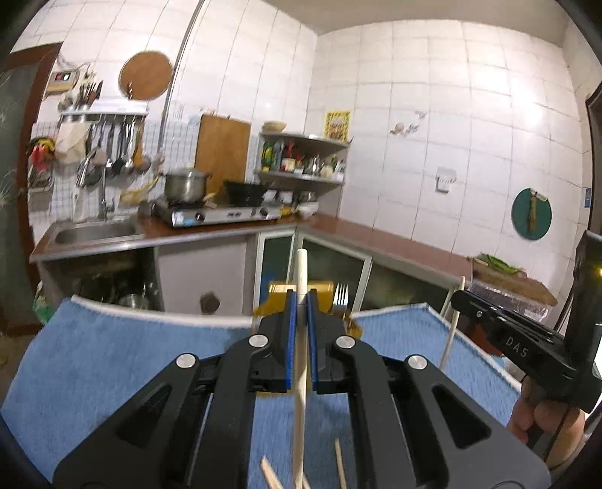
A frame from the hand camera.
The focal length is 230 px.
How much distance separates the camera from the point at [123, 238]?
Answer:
Approximately 77 cm.
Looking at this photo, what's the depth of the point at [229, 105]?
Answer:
Approximately 146 cm.
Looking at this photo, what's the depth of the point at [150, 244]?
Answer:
Approximately 83 cm.
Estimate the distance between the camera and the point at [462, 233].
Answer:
Approximately 132 cm.
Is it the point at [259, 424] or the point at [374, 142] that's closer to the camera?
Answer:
The point at [259, 424].
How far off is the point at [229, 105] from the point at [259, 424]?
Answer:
Approximately 181 cm.
